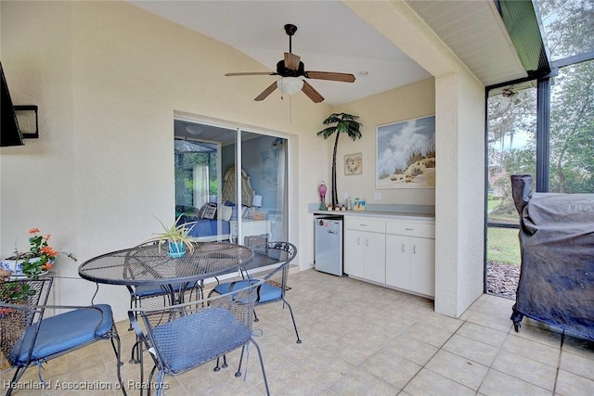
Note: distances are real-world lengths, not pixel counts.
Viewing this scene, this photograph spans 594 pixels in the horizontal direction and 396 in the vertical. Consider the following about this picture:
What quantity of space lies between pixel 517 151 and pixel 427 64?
1.48 meters

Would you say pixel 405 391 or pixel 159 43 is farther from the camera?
pixel 159 43

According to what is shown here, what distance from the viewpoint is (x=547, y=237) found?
2.22m

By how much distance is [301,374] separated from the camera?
1.84 metres

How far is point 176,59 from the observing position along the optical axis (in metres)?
2.93

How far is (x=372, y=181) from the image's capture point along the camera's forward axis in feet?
13.5

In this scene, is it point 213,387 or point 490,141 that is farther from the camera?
point 490,141

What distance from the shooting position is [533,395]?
5.35 ft

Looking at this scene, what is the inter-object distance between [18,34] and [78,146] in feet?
3.93

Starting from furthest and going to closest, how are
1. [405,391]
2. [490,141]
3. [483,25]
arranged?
[490,141], [483,25], [405,391]

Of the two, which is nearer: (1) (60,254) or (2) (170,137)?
(1) (60,254)

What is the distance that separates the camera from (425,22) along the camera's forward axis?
2.06 meters

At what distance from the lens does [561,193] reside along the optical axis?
2578 mm

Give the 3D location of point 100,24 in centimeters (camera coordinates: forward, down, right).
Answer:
(245, -157, -178)

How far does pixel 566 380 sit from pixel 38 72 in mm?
4695

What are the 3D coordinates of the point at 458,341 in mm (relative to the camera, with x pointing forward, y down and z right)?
(2219, 1177, 1326)

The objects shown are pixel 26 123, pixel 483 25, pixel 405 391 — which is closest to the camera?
pixel 405 391

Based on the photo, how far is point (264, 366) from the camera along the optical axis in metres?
1.93

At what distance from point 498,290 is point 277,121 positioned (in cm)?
352

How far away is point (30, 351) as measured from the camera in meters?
1.33

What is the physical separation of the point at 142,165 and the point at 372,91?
3188 millimetres

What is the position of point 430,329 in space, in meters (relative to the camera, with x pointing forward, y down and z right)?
(2.42, 1.18, 1.19)

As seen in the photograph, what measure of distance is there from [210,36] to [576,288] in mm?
4239
